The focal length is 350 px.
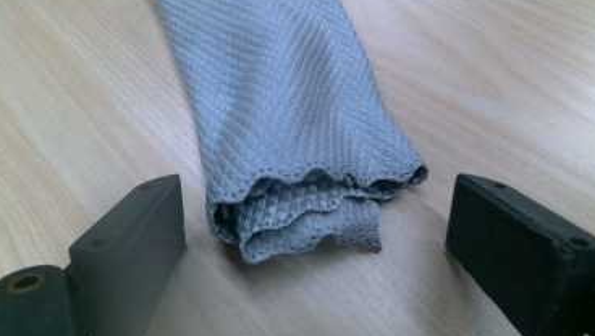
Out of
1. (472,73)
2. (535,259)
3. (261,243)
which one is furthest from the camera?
(472,73)

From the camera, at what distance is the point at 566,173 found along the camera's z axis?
0.392ft

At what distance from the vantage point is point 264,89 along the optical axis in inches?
4.06

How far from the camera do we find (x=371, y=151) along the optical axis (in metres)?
0.111

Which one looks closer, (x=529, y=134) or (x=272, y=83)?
(x=272, y=83)

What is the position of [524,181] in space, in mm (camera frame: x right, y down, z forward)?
(75, 5, 118)

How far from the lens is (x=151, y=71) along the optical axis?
140 millimetres

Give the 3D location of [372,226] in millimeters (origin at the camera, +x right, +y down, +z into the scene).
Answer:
(21, 17, 99)

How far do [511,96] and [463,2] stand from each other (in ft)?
0.183

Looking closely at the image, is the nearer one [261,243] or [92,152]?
[261,243]

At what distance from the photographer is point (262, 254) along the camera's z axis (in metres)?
0.087

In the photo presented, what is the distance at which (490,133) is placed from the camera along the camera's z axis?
0.127 metres

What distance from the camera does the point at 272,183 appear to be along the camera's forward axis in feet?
0.292

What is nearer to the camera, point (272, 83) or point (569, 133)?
point (272, 83)

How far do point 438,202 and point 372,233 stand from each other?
1.13 inches

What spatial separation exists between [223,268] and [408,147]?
6.8cm

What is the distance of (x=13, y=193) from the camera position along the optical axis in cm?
11.1

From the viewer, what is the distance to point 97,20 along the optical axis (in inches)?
6.11

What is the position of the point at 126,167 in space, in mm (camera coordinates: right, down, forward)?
(-58, 0, 118)

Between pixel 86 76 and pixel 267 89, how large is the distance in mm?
85

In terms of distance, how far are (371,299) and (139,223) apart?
0.215 ft

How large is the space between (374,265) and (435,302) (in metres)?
0.019

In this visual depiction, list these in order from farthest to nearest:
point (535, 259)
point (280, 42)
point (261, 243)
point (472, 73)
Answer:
point (472, 73) > point (280, 42) > point (261, 243) > point (535, 259)
